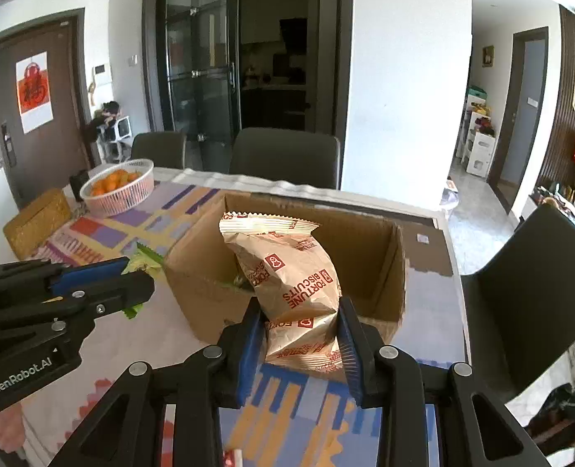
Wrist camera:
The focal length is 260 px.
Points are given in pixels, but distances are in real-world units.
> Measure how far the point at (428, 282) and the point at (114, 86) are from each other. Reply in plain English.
Straight-line distance, the point at (428, 282) to the point at (114, 86): 2.60 m.
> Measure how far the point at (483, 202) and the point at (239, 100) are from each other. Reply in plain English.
Straight-line distance, the point at (483, 202) to the point at (239, 100): 2.56 m.
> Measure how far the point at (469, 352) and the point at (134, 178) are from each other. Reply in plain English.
Straight-line distance, the point at (469, 352) to the point at (134, 178): 0.86 m.
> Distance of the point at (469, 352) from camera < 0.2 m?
nope
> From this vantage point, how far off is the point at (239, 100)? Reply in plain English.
Relative to the camera, the point at (239, 100) sits at a depth of 1.50 m.
